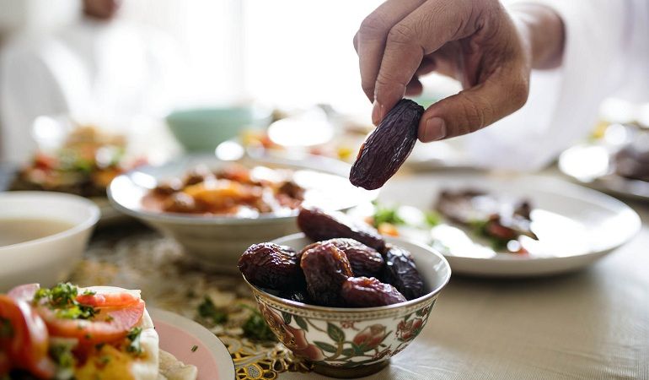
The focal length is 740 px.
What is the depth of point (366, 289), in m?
0.40
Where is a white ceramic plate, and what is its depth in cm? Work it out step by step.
Position in the image: (234, 229)
Edges: (118, 209), (376, 193)
Size in pixels = sqrt((376 - 118)**2 + (209 - 193)**2) = 258 px
Actual size ~ 19.2 cm
Distance = focal length * actual size / size in pixels = 740 * 19.2 / 258 = 55.1 cm
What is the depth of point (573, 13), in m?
0.64
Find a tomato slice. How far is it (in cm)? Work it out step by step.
Position in the image: (96, 326)
Edges: (47, 328), (141, 318)
Size in pixels = sqrt((141 - 47)**2 + (328 - 318)**2) = 95 px
Actual size ~ 4.7 cm
Distance = focal length * actual size / size in pixels = 740 * 4.7 / 95 = 36.6 cm
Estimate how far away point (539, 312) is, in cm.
51.0
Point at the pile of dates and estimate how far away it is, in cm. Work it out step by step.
Position in the image: (335, 266)
Edges: (240, 257), (421, 276)
Size in pixels = sqrt((421 - 240)**2 + (276 - 257)**2) = 182 px
Actual size ~ 10.2 cm
Distance = focal length * actual size / size in pixels = 740 * 10.2 / 182 = 41.5 cm
